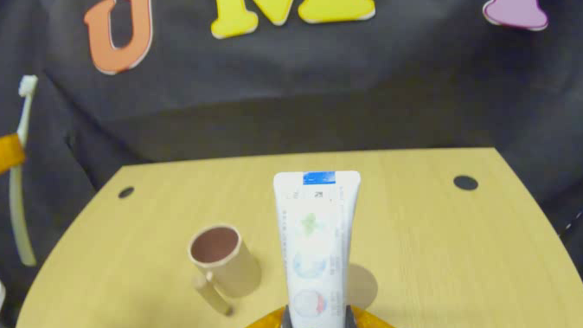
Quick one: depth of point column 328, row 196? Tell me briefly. Maybe 0.117 m.
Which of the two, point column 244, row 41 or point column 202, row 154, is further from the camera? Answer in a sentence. I'd go with point column 202, row 154.
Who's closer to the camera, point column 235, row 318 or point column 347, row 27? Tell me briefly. Should be point column 235, row 318.
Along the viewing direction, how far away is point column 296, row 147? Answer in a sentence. It's about 0.689 m away.
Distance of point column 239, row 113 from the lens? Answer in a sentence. The depth is 0.662 m.
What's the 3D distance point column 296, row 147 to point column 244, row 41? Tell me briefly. 0.322 m or so.
